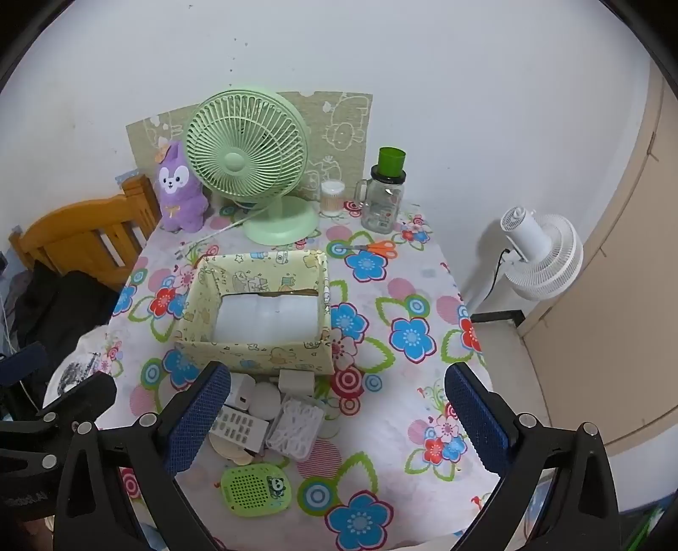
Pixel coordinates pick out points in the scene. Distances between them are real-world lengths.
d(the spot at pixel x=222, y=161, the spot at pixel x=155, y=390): 37.6 centimeters.
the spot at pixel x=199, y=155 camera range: 33.5 centimeters.
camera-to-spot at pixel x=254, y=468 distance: 26.6 centimeters.
